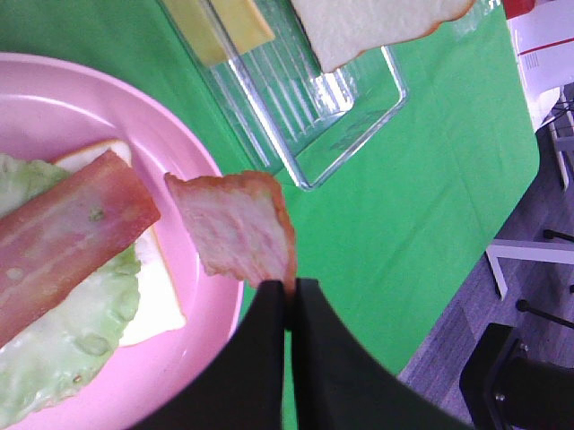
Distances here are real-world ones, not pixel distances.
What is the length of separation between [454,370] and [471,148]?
56.71 inches

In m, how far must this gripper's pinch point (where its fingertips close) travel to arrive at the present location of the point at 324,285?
0.23

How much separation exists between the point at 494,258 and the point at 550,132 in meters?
0.89

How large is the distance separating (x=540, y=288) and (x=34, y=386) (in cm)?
244.0

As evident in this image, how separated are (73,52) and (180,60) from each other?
6.2cm

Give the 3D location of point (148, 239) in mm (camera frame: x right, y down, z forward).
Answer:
(-71, 23, 231)

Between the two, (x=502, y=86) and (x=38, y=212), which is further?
(x=502, y=86)

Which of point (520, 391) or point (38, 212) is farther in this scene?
point (520, 391)

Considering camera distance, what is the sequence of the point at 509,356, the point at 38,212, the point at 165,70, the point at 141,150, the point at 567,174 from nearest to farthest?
the point at 38,212, the point at 141,150, the point at 165,70, the point at 509,356, the point at 567,174

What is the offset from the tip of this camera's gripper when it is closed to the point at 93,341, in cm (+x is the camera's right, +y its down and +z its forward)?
(-8.9, 3.7, 8.8)

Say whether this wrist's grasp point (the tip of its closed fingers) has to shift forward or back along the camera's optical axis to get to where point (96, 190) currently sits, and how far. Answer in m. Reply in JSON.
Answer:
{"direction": "forward", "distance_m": 0.087}

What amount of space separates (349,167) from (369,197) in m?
0.04

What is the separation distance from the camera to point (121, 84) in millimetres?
218

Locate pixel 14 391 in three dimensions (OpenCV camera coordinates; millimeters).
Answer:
(-114, 83, 189)

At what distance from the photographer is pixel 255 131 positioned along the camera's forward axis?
0.30 metres

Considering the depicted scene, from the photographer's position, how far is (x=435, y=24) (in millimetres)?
284

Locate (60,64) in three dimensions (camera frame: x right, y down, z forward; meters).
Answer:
(-0.101, -0.059, 0.201)

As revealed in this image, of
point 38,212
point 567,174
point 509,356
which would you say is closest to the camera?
point 38,212

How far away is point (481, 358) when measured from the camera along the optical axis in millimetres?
458

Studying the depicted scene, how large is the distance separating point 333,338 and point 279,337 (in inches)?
0.44

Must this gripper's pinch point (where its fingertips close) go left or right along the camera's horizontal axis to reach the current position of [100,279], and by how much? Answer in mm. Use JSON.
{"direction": "left", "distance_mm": 88}

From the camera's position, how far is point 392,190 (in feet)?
1.33

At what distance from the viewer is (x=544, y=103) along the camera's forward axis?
1.72 metres

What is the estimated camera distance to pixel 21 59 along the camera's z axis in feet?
0.63

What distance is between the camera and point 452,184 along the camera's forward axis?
0.47 metres

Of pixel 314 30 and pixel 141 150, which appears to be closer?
pixel 141 150

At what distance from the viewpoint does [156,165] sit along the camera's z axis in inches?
9.77
